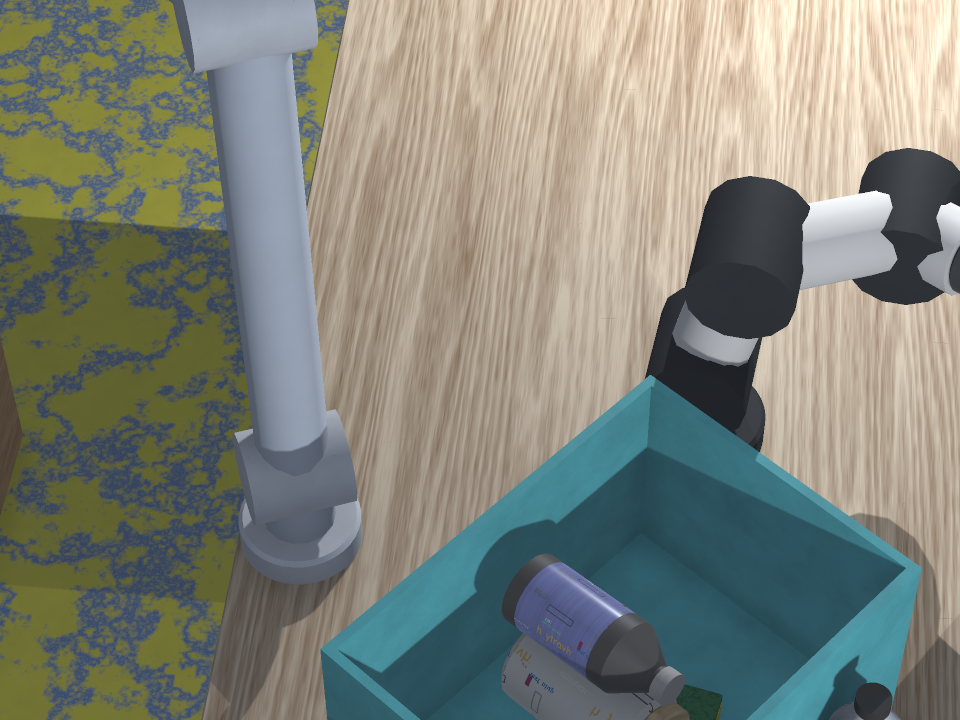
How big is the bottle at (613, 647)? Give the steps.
Real span ≈ 17.0 cm
Edges: (514, 577), (678, 694)
Span in the image = sqrt((678 - 514)^2 + (694 - 577)^2) = 201 px
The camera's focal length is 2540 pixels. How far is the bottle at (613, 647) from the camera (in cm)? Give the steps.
Distance from the camera = focal length * real span / span in the image = 2540 * 17.0 / 201 = 214.8 cm
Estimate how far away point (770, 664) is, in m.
2.30
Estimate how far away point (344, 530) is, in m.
2.36
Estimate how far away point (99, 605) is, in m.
3.41
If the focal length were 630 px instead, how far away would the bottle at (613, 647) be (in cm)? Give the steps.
Distance from the camera = focal length * real span / span in the image = 630 * 17.0 / 201 = 53.3 cm
